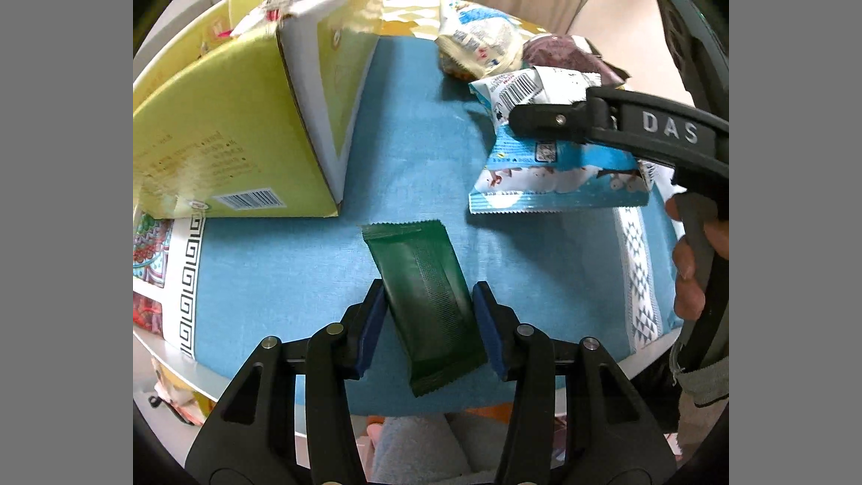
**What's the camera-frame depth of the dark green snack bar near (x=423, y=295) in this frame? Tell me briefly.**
It's roughly 108 mm from the lens.

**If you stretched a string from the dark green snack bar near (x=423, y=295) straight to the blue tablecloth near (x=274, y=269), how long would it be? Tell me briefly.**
It comes to 93 mm.

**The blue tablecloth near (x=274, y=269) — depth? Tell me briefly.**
The depth is 116 mm.

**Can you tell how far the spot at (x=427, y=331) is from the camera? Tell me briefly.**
103 mm, roughly.

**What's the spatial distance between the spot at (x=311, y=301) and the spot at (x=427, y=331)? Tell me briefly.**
The distance is about 68 mm.

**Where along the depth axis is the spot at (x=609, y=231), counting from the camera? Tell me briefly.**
The camera is 159 mm from the spot at (x=609, y=231).

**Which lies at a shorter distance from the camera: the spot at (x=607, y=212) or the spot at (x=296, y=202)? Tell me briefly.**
The spot at (x=296, y=202), I think.

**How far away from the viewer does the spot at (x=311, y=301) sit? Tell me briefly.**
Looks like 114 mm.

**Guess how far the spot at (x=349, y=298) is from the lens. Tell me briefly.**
118 mm.

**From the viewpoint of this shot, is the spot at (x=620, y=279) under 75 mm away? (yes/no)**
No

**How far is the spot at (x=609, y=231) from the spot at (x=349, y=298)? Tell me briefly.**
Straight line: 211 mm.

